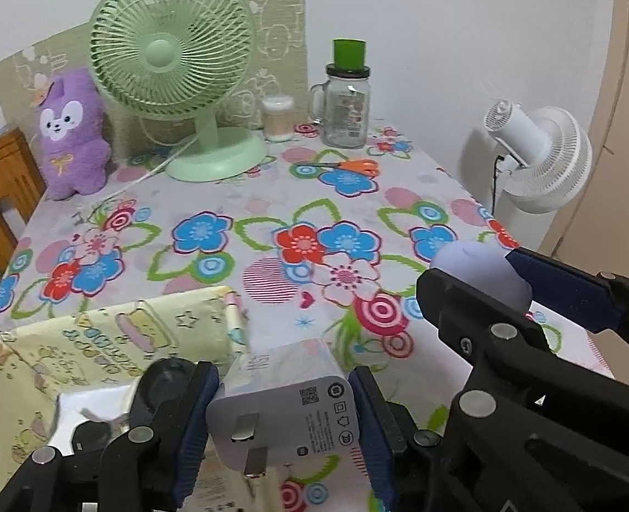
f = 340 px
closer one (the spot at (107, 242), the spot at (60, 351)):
The spot at (60, 351)
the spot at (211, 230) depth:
15.7 inches
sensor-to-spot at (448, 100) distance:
28.1 inches
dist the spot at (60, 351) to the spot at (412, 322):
11.9 inches
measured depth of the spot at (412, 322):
12.1 inches
